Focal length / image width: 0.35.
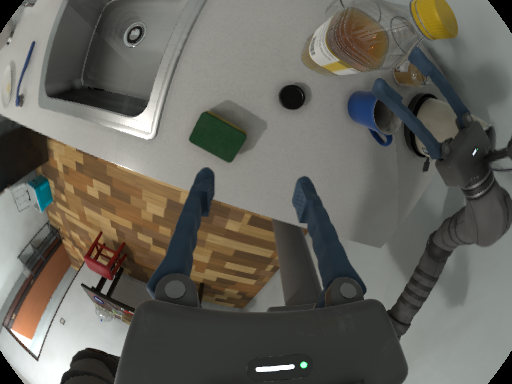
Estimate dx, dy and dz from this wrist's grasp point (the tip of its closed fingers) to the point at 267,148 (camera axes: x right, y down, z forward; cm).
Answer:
(2.4, -8.4, 18.3)

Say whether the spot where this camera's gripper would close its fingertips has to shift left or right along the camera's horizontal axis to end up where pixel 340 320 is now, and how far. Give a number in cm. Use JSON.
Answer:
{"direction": "right", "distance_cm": 3.0}

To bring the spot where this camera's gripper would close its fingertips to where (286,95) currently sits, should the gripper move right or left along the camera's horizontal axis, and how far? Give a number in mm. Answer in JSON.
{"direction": "right", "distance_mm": 57}

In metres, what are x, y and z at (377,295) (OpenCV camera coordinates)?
(0.679, 0.579, 0.738)

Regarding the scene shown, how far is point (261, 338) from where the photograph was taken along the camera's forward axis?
0.137 feet

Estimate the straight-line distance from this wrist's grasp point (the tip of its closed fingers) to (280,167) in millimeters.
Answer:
217

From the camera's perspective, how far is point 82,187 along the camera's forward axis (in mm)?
1359

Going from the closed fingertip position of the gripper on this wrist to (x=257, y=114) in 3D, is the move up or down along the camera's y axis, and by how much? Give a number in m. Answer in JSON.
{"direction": "up", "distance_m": 0.143}

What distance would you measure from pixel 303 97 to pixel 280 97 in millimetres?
44

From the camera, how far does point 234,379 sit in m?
0.03

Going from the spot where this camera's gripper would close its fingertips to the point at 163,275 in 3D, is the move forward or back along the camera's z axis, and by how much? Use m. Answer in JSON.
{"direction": "back", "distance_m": 0.108}

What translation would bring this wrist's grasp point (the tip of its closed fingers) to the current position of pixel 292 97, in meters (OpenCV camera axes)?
(0.068, -0.169, 0.121)

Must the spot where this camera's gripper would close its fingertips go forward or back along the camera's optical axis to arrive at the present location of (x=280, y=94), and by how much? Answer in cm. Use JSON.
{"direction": "forward", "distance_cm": 11.8}

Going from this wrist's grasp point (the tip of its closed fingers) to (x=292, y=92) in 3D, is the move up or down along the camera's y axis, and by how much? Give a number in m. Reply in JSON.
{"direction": "up", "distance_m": 0.178}

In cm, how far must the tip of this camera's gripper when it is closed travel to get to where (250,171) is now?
21.1

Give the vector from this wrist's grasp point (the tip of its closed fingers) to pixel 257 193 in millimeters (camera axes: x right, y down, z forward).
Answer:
(4, 8, 235)

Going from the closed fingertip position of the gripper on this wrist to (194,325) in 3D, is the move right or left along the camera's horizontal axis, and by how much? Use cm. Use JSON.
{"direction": "left", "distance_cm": 1.8}

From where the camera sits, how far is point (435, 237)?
31.2 cm

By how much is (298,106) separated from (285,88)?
0.137 ft

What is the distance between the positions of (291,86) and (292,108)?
0.04 meters
